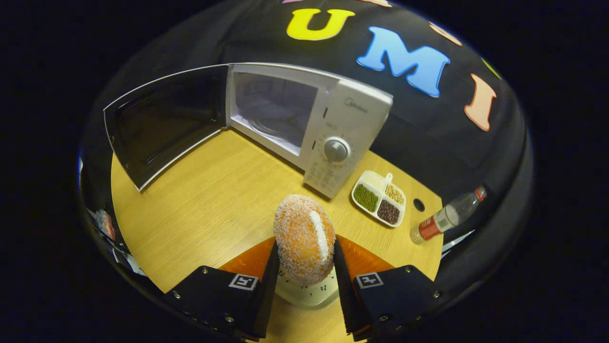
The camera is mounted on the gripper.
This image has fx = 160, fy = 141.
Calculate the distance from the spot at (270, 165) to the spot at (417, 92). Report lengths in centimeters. 58.3 cm
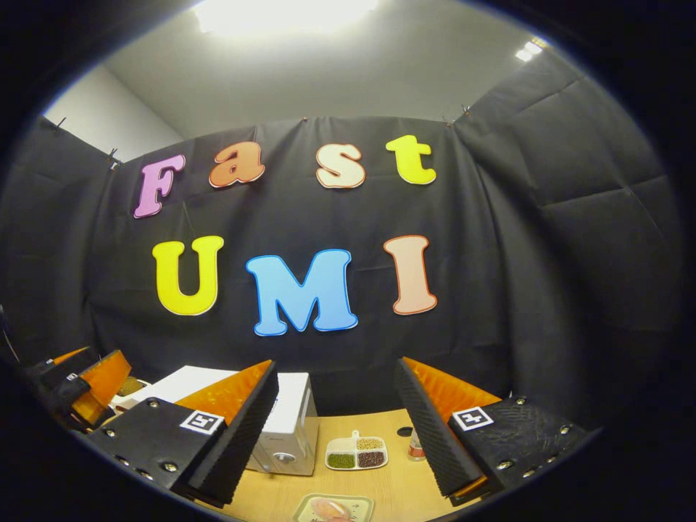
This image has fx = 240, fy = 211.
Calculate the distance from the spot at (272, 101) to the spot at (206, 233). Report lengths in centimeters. 182.2 cm
